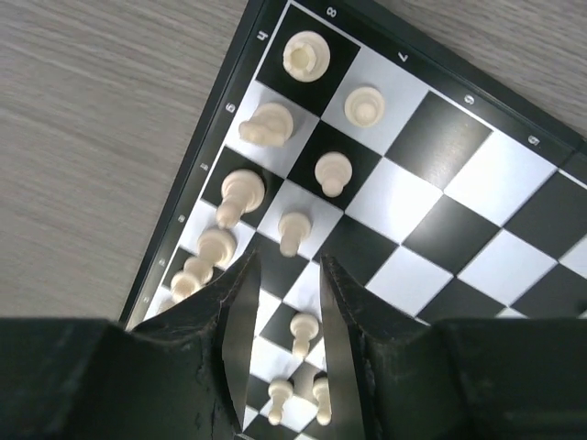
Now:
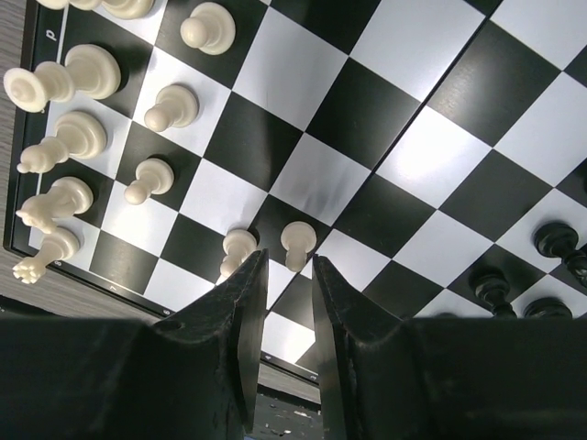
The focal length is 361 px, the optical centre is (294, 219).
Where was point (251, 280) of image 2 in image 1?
on the gripper
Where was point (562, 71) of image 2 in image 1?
[508, 306]
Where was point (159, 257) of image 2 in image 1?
hidden
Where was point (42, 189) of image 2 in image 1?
hidden
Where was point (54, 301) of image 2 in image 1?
hidden
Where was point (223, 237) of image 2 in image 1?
[268, 383]
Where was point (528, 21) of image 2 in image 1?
[482, 279]
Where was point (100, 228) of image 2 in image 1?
hidden
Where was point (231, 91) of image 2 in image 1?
[282, 301]
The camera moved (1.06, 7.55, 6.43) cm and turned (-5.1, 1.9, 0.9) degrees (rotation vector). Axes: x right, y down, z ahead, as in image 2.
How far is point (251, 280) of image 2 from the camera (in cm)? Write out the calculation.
In image 1: it moves with the camera, so can't triangulate
Depth by eye: about 11.0 cm
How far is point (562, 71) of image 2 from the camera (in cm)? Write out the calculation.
In image 1: (508, 306)
Lens distortion: small
With the camera's turn undone = (508, 306) rotated by (5.1, -1.9, -0.9) degrees = (490, 268)
Disparity in y = 268 - 71 = 197 px
Pixels from centre = 268 - 219 = 49 px
Depth = (focal length * move down - pixels from centre * move ahead) / disparity = (361 * 7.55 - 49 * 6.43) / 197 = (2725.55 - 315.07) / 197 = 2410.48 / 197 = 12.2 cm
